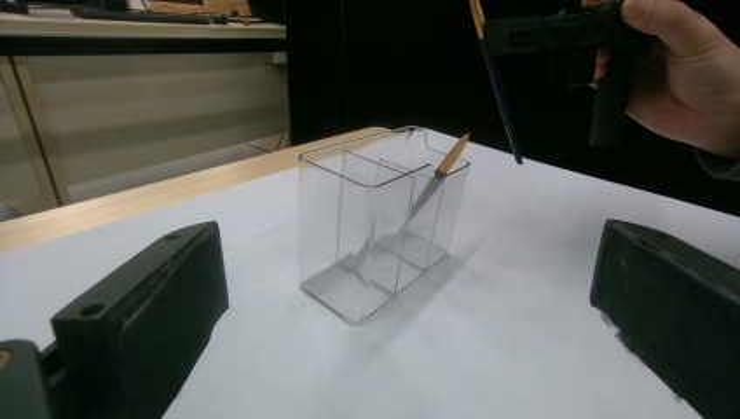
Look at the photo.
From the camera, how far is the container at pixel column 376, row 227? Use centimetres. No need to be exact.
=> 22cm
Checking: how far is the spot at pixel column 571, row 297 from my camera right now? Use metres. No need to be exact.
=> 0.30m
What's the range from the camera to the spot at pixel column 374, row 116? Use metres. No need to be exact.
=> 1.53m
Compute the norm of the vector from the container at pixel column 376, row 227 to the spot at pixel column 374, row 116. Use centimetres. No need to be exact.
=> 137cm
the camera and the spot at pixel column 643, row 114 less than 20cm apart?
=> No
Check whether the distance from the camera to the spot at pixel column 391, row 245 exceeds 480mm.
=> No
